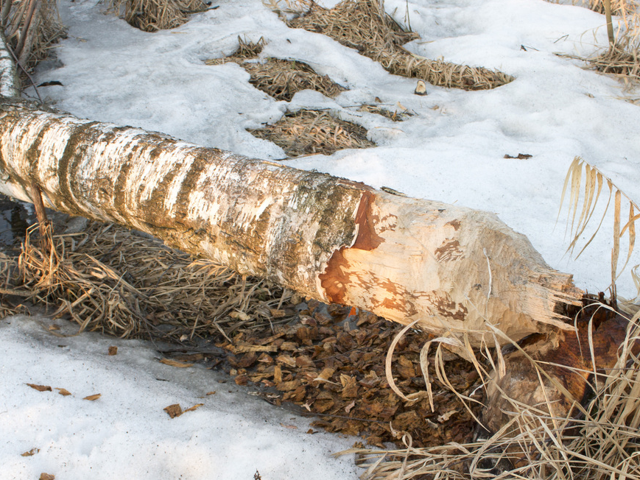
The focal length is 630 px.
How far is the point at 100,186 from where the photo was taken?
7.33 feet

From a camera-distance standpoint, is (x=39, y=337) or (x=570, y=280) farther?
(x=39, y=337)

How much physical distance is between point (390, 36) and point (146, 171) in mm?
3204

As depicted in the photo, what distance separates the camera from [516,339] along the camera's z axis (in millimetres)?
1773

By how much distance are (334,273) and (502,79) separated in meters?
2.83

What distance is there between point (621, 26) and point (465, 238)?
331 cm

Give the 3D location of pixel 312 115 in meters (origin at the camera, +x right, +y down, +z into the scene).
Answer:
(-0.04, -0.74, 3.89)

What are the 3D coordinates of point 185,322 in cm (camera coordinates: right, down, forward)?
(-53, 33, 250)

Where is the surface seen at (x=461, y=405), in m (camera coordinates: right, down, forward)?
(0.46, 0.54, 2.02)

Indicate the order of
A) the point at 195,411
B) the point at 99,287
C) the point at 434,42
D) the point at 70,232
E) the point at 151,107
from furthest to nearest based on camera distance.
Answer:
the point at 434,42 > the point at 151,107 > the point at 70,232 > the point at 99,287 > the point at 195,411

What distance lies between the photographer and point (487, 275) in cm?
168

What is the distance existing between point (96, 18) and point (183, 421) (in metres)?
4.14

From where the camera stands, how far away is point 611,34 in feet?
13.7

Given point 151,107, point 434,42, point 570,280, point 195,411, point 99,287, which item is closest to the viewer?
point 570,280

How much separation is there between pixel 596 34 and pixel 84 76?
3484 mm

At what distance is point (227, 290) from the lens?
8.63 feet

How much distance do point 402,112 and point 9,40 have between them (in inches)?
99.4

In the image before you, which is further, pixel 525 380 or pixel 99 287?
pixel 99 287

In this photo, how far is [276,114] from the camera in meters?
3.91

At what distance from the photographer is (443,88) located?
169 inches

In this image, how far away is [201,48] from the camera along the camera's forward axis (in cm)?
466

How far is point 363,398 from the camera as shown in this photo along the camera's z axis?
6.89 ft
